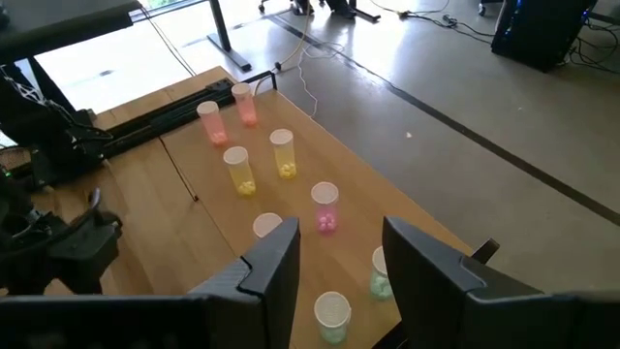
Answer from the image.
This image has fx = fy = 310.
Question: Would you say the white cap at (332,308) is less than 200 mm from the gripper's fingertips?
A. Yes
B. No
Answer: A.

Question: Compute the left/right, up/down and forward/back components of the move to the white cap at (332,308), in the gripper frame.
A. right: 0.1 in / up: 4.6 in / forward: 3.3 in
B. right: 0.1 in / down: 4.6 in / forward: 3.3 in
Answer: B.

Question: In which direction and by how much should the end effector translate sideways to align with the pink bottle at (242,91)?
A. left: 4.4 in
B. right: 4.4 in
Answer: A.

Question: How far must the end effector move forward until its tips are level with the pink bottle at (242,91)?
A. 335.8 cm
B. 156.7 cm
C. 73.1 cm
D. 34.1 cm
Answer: D.

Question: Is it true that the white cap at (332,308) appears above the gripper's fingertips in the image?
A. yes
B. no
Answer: B.

